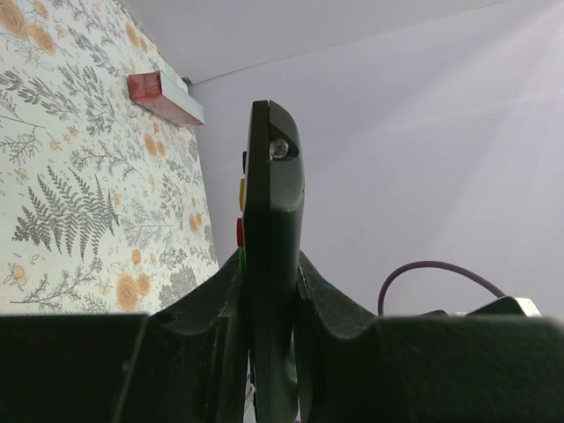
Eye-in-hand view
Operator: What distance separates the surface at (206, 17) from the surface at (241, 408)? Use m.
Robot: Roughly 0.765 m.
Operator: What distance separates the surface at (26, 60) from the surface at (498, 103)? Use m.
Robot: Roughly 0.877 m.
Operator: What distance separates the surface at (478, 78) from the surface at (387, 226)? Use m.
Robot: Roughly 0.403 m.
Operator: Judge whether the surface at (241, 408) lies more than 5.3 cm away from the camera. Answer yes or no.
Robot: yes
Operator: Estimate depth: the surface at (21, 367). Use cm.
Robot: About 3.1 cm.
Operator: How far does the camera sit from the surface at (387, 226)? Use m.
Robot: The depth is 0.791 m.
